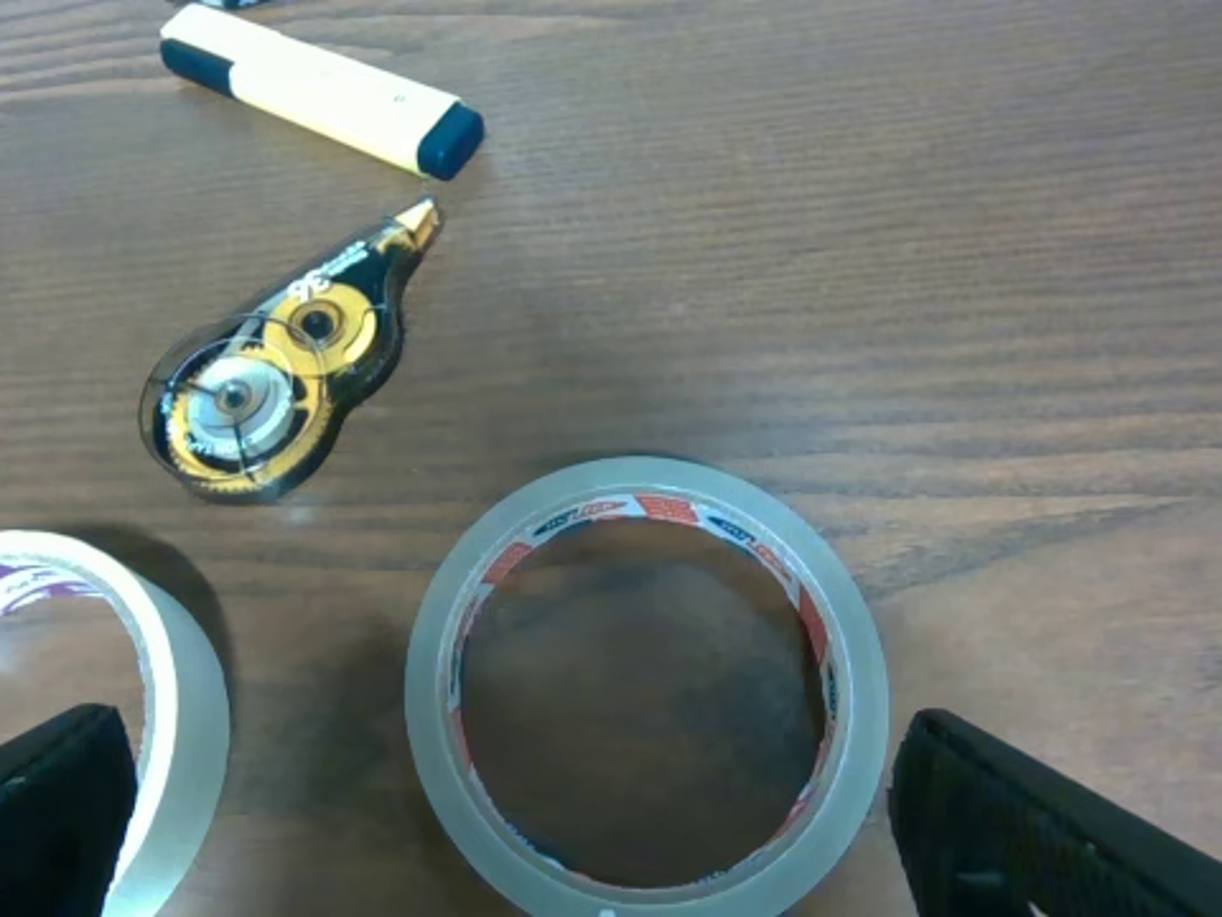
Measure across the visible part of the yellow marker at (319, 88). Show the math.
Real size ≈ 2.5 cm
Edge pixels: (305, 128), (332, 54)
Apparent size = √((332 − 305)² + (128 − 54)²) = 79 px
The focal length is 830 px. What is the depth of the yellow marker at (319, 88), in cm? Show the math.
Distance = focal length × real size ÷ apparent size = 830 × 2.5 ÷ 79 = 26.3 cm
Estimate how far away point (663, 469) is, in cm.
18.1
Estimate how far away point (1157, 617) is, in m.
0.166
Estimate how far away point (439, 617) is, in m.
0.174
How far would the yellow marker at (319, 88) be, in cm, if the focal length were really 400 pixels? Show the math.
Distance = focal length × real size ÷ apparent size = 400 × 2.5 ÷ 79 = 12.7 cm
